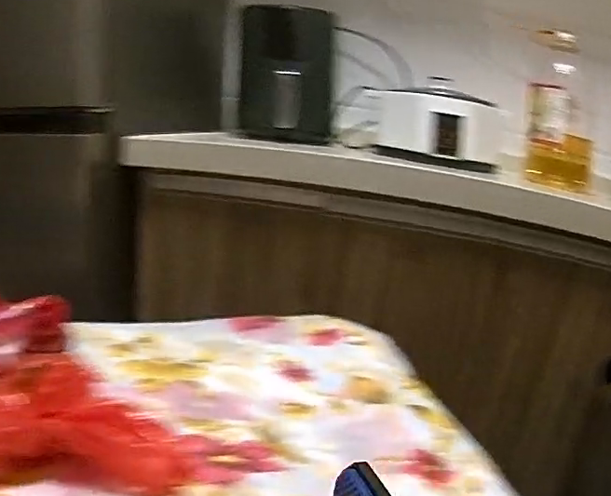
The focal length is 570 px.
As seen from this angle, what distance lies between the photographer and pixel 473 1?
1298mm

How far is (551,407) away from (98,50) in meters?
0.94

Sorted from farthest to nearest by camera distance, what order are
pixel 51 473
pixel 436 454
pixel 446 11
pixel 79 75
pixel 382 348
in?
pixel 446 11 > pixel 79 75 > pixel 382 348 > pixel 436 454 > pixel 51 473

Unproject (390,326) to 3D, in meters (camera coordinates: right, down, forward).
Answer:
(0.142, 0.122, 0.917)

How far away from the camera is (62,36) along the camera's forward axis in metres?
0.77

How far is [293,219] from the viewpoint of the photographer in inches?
35.94

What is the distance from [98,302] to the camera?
0.90 m

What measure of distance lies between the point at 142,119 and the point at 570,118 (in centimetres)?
88.0

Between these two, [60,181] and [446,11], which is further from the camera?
[446,11]

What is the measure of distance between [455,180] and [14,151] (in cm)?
69.4

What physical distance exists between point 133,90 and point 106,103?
0.10 m

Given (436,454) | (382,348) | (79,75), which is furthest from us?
(79,75)

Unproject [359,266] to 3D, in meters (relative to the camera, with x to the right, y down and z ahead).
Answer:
(0.086, 0.028, 0.908)

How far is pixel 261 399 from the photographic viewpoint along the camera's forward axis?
0.43m

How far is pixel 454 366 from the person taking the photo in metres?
0.91

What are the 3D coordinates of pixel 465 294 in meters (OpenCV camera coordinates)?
(0.260, 0.066, 0.887)

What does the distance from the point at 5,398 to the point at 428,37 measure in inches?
52.23

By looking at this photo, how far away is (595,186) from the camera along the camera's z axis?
1.30m

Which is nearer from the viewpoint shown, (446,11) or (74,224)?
(74,224)

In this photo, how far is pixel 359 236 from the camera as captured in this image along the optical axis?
899 mm

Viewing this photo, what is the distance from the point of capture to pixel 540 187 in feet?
3.06

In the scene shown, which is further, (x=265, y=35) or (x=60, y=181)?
(x=265, y=35)

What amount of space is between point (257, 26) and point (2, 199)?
2.130 ft
